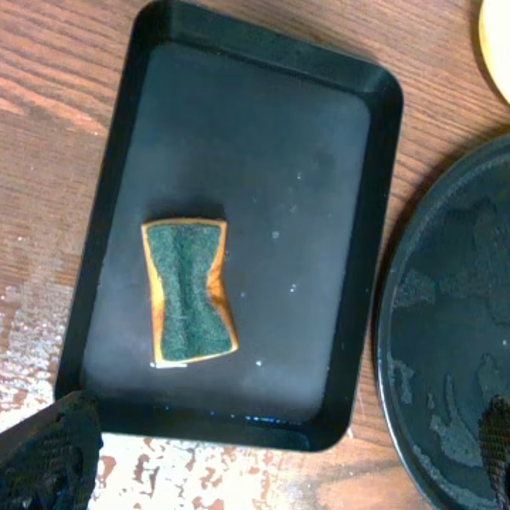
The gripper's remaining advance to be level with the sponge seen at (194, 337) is 0.175 metres.
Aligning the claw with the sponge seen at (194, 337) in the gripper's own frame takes 0.063 metres to the left and 0.107 metres down.
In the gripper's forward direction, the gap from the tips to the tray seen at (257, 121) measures 0.276 metres.
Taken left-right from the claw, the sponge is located 0.063 metres to the left.
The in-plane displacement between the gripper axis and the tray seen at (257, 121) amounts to 0.025 metres to the left and 0.012 metres up.
